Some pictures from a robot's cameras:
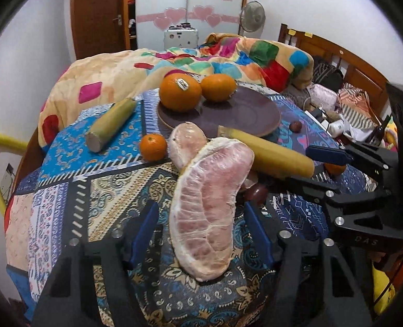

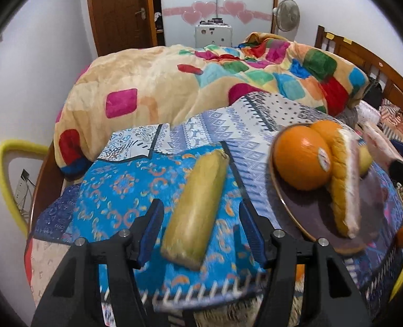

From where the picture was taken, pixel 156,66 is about 46.0 cm away.
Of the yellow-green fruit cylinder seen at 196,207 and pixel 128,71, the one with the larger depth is pixel 128,71.
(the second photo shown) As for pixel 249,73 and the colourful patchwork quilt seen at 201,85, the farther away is pixel 249,73.
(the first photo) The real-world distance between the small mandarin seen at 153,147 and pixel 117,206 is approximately 7.5 cm.
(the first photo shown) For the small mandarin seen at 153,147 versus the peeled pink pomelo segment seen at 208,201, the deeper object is the small mandarin.
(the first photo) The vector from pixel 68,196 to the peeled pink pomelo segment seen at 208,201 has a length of 17.1 cm.
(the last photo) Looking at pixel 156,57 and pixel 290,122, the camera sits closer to pixel 290,122.
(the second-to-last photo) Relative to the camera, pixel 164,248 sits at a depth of 11.7 cm.
